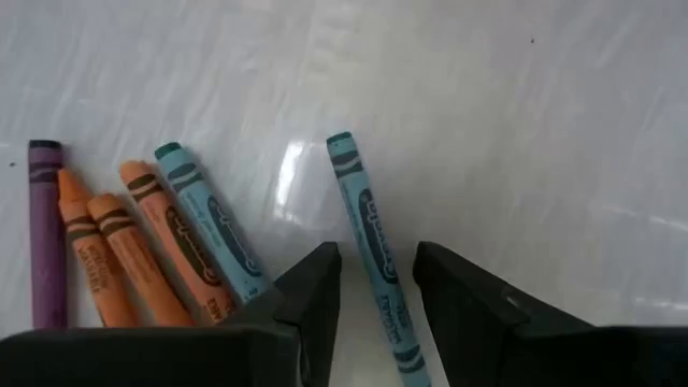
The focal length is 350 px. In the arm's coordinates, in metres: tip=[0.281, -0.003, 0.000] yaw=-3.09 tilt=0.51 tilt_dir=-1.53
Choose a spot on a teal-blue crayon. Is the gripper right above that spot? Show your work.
Teal-blue crayon: pixel (366, 216)
Spot straight below the gripper: (379, 257)
Offset right in the picture ≈ -0.004 m
Offset up in the picture ≈ 0.012 m
Picture right, in the arm's axes = (cos(yaw), sin(yaw)) = (cos(-3.09), sin(-3.09)) = (-0.999, -0.052)
Picture up, in the arm's axes = (-sin(yaw), cos(yaw)) = (0.052, -0.999)
Move = offset right × picture right + offset up × picture up = -0.004 × (-0.999, -0.052) + 0.012 × (0.052, -0.999) = (0.005, -0.012) m
Target = tip + move = (0.281, -0.003) + (0.005, -0.012) = (0.286, -0.015) m
Distance to move = √(0.005² + (-0.012)²) = 0.013 m
Lined up (within 0.02 m)? 0.013 < 0.02, so yes
